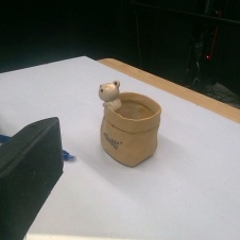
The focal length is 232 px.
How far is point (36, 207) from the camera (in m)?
0.07
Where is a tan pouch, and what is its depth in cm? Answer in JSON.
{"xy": [129, 129], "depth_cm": 28.2}
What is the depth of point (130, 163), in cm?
31.0
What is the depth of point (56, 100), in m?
0.46
